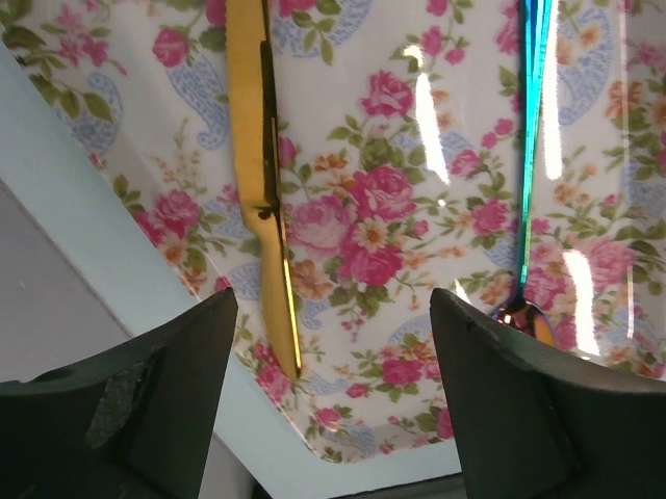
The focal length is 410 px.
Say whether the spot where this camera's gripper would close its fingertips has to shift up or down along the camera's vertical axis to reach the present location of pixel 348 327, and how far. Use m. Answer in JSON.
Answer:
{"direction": "down", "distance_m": 0.023}

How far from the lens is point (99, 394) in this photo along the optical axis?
0.215ft

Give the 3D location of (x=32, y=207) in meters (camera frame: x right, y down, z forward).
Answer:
(-0.141, -0.021, 0.187)

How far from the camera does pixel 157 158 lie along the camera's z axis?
0.171 m

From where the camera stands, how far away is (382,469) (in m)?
0.301

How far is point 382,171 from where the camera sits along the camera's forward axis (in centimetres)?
17.3

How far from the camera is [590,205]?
184 mm

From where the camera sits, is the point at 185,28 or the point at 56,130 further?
the point at 56,130

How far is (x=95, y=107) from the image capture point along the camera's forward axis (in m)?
0.156

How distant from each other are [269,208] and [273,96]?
1.84 inches

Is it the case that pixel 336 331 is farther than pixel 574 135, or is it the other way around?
pixel 336 331

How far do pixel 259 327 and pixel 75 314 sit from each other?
0.103 metres

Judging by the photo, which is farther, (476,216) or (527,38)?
(476,216)

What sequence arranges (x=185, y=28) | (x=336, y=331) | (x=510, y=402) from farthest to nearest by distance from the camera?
(x=336, y=331)
(x=185, y=28)
(x=510, y=402)

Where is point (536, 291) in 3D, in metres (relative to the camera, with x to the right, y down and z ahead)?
(0.104, 0.020, 0.210)

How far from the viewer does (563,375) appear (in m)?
0.074

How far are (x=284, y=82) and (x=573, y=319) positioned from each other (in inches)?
7.56

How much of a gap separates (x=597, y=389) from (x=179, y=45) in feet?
0.535

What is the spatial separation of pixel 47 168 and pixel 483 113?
0.613 feet

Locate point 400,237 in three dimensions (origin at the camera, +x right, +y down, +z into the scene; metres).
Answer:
(0.030, -0.007, 0.191)

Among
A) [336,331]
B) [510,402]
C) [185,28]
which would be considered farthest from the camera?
[336,331]

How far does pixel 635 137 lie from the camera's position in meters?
0.166

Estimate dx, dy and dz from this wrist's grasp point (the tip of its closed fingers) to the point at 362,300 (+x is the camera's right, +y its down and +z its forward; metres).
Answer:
(0.015, 0.007, 0.062)

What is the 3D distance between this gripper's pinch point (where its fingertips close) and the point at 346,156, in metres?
0.062

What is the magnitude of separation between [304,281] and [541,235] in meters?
0.116

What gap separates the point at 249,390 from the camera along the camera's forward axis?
0.815ft

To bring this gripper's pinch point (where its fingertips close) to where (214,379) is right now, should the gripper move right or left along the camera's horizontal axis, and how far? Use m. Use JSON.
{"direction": "left", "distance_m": 0.036}
